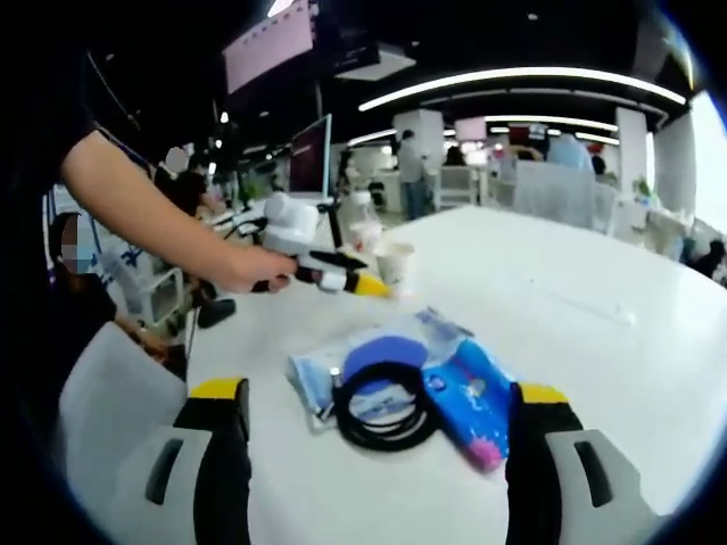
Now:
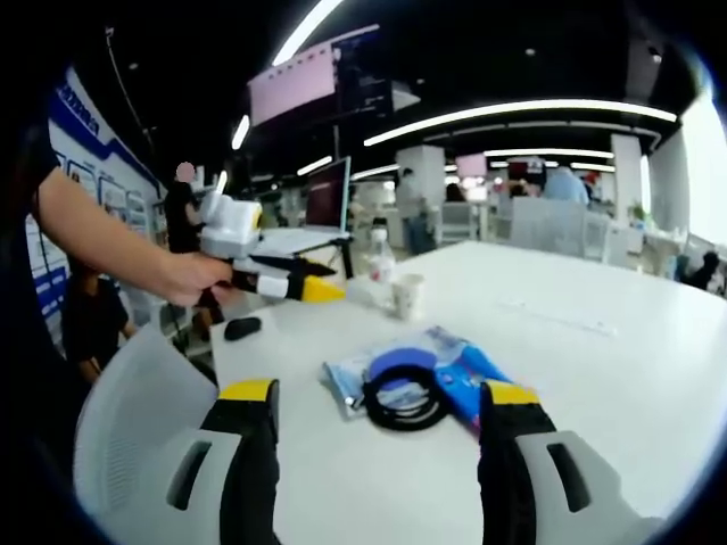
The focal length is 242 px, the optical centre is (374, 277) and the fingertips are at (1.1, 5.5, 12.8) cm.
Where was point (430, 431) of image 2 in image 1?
[413, 451]
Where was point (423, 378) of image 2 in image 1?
[409, 380]
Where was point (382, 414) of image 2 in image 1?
[355, 429]
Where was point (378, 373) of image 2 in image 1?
[353, 373]
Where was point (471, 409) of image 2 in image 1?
[464, 423]
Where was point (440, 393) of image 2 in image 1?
[429, 402]
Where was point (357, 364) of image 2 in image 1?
[331, 358]
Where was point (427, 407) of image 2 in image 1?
[410, 422]
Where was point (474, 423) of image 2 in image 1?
[467, 441]
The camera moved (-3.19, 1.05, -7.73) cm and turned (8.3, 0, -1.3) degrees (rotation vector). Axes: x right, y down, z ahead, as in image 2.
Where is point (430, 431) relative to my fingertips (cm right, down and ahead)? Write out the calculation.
Same point in image 1: (413, 451)
Lens distortion: too large to triangulate
Depth by eye ≈ 23.2 cm
Right of the camera ≈ 6.4 cm
Down from the camera ≈ 17.8 cm
Offset = (right, down, depth) - fingertips = (6.4, 17.8, 23.2) - (1.1, 5.5, 12.8) = (5.3, 12.3, 10.4) cm
Between the fingers? no
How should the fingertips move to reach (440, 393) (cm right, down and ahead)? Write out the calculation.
Same point in image 1: (429, 402)
Lens distortion: large, but it has little effect on this depth
Corrected for the turn = (429, 402) rotated by (-8.3, 0, 1.3) degrees = (431, 452)
Disparity in y = 452 - 393 = 59 px
Pixels from centre = 452 - 277 = 175 px
Depth = (focal length · move down - pixels from centre · move ahead) / disparity = (242 · 1.05 - 175 · (-7.73)) / 59 = (254.1 - (-1352.75)) / 59 = 1606.85 / 59 = 27.2 cm
Right of the camera ≈ 8.3 cm
Down from the camera ≈ 14.7 cm
Offset = (right, down, depth) - fingertips = (8.3, 14.7, 27.2) - (1.1, 5.5, 12.8) = (7.2, 9.2, 14.4) cm
Between the fingers? no
